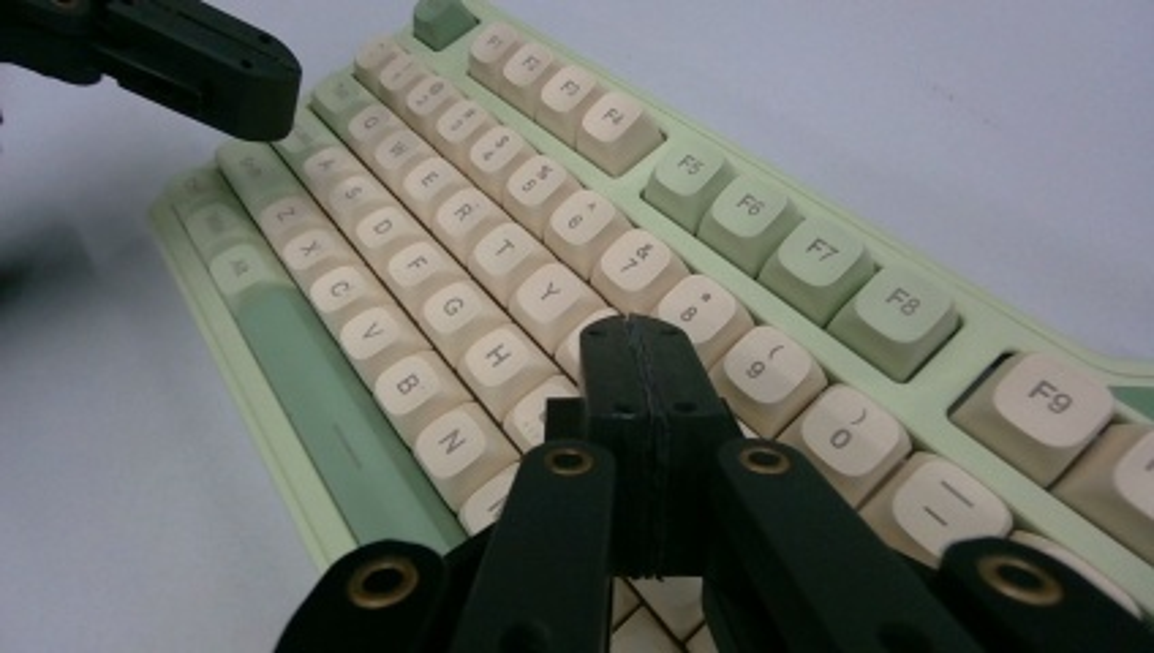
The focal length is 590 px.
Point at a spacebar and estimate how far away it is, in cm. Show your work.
Position in the image: (387, 499)
Opposite edges: (308, 451), (373, 406)
Apparent span = sqrt((373 - 308)^2 + (451 - 406)^2) = 79 px
Real span: about 1.7 cm
Distance from the camera = focal length * real span / apparent span = 590 * 1.7 / 79 = 12.7 cm
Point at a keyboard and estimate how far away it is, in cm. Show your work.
Position in the image: (485, 202)
Opposite edges: (171, 271), (1038, 325)
Apparent span = sqrt((1038 - 171)^2 + (325 - 271)^2) = 869 px
Real span: about 22.5 cm
Distance from the camera = focal length * real span / apparent span = 590 * 22.5 / 869 = 15.3 cm
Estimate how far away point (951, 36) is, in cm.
20.9
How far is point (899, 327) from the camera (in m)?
0.113
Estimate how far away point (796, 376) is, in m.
0.113
